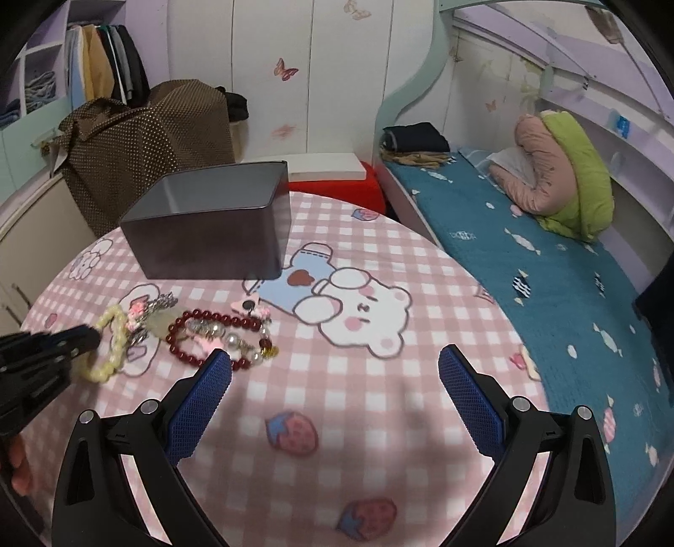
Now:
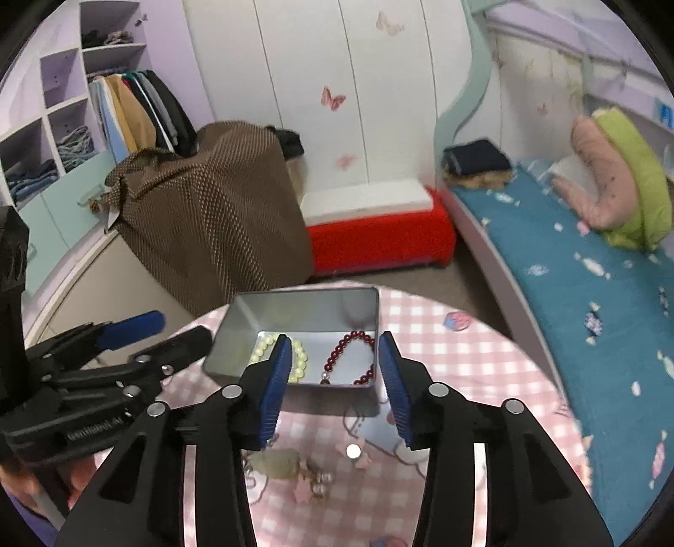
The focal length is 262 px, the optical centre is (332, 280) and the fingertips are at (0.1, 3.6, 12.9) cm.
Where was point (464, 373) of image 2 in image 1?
[369, 250]
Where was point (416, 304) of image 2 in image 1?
[326, 201]
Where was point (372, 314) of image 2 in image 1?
[275, 178]
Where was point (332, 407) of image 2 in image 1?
[232, 272]
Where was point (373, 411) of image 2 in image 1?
[273, 275]
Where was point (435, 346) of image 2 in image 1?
[341, 229]
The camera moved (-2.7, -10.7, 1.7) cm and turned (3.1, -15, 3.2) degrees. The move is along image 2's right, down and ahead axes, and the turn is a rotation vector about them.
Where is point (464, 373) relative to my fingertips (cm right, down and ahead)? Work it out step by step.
Match in image 1: (369, 250)
Lens distortion: too large to triangulate
Estimated depth ≈ 21.2 cm
Right of the camera ≈ 12.4 cm
Down from the camera ≈ 8.8 cm
Offset = (right, down, depth) - fingertips = (12.4, 8.8, 21.2) - (0.1, 3.6, 12.9) = (12.3, 5.2, 8.3) cm
Is that point where the fingertips would close? no
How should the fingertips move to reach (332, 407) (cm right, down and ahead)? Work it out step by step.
Match in image 1: (232, 272)
Lens distortion: too large to triangulate
Estimated depth ≈ 19.5 cm
Right of the camera ≈ 0.0 cm
Down from the camera ≈ 10.4 cm
Offset = (right, down, depth) - fingertips = (0.0, 10.4, 19.5) - (0.1, 3.6, 12.9) = (-0.1, 6.8, 6.6) cm
Is that point where the fingertips would close? no
